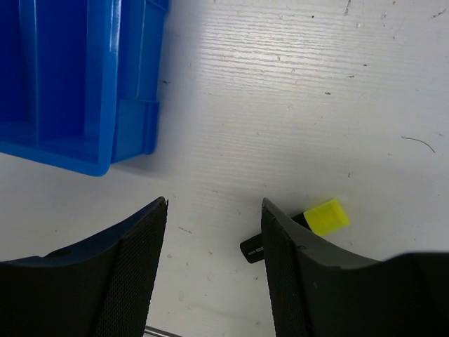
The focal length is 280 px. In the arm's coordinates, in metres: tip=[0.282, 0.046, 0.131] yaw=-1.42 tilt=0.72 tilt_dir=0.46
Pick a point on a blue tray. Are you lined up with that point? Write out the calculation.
Blue tray: pixel (80, 59)
Going straight down, the gripper lands at: (250, 165)
Error right in the picture ≈ -0.172 m
Error up in the picture ≈ 0.101 m
Picture right, in the arm's axes = (cos(yaw), sin(yaw)) = (cos(-1.42), sin(-1.42)) = (0.150, -0.989)
Picture up, in the arm's axes = (-sin(yaw), cos(yaw)) = (0.989, 0.150)
Move = error right × picture right + error up × picture up = -0.172 × (0.150, -0.989) + 0.101 × (0.989, 0.150) = (0.074, 0.185) m
New position = tip + move = (0.282, 0.046) + (0.074, 0.185) = (0.356, 0.231) m
Distance to move = √(0.074² + 0.185²) = 0.199 m
Lined up (within 0.02 m)? 0.199 ≥ 0.02, so no
